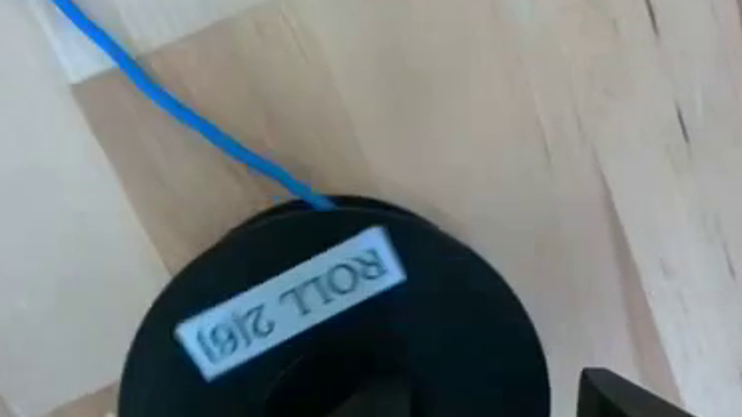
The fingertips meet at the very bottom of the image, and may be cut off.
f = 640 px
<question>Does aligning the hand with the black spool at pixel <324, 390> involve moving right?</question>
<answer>No.</answer>
